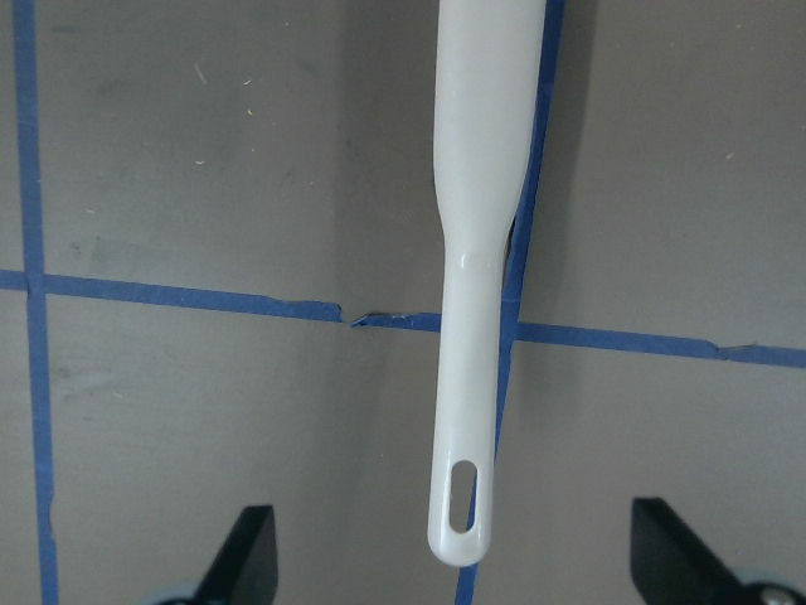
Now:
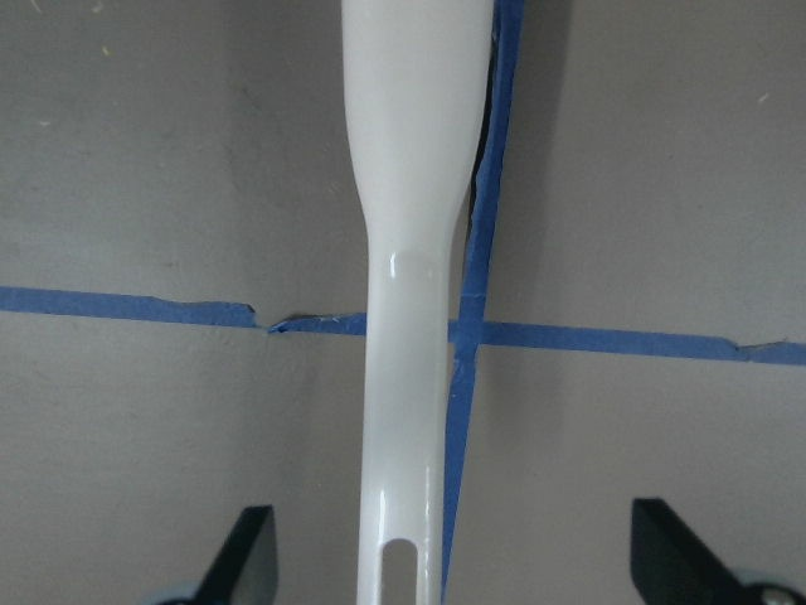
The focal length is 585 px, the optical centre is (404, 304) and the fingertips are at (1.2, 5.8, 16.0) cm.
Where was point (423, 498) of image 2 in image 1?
[482, 433]
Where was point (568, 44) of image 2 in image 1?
[584, 115]
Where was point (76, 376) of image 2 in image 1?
[197, 358]
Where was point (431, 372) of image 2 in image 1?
[490, 343]
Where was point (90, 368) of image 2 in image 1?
[209, 352]
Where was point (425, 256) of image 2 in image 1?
[487, 256]
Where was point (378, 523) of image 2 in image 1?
[449, 449]
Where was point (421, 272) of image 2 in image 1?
[484, 269]
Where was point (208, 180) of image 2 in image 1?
[315, 208]
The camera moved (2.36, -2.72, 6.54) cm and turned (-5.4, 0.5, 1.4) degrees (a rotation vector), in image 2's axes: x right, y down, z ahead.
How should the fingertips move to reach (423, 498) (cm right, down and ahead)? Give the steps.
Match in image 1: (482, 433)
Lens distortion: small
With the camera's turn undone = (482, 433) rotated by (5.4, -0.5, -1.4) degrees = (478, 374)
Shift in y = 374 - 498 = -124 px
Pixels from centre = 374 - 304 = 70 px
Depth = (focal length × move down - pixels from centre × move ahead) / shift = (585 × (-2.72) - 70 × 6.54) / (-124) = (-1591.2 - 457.8) / (-124) = -2049 / (-124) = 16.5 cm
Right of the camera = (x - centre x) × depth / focal length = (423 - 404) × 16.5 / 585 = 0.5 cm
Down from the camera = (y - centre y) × depth / focal length = (498 - 304) × 16.5 / 585 = 5.5 cm
From the fingertips = (right, down, depth) - fingertips = (0.5, 5.5, 16.5) - (1.2, 5.8, 16.0) = (-0.7, -0.3, 0.5) cm
Between the fingers? yes
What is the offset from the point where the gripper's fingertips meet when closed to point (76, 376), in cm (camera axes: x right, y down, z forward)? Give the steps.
Match in image 1: (197, 358)
Lens distortion: small
With the camera's turn undone = (197, 358) rotated by (5.4, -0.5, -1.4) degrees = (193, 308)
Shift in x = 193 - 76 = 117 px
Pixels from centre = 193 - 404 = -211 px
Depth = (focal length × move right - pixels from centre × move ahead) / shift = (585 × 2.36 - (-211) × 6.54) / 117 = (1380.6 - (-1379.94)) / 117 = 2760.54 / 117 = 23.6 cm
Right of the camera = (x - centre x) × depth / focal length = (76 - 404) × 23.6 / 585 = -13.2 cm
Down from the camera = (y - centre y) × depth / focal length = (376 - 304) × 23.6 / 585 = 2.9 cm
From the fingertips = (right, down, depth) - fingertips = (-13.2, 2.9, 23.6) - (1.2, 5.8, 16.0) = (-14.4, -2.9, 7.6) cm
Between the fingers? no
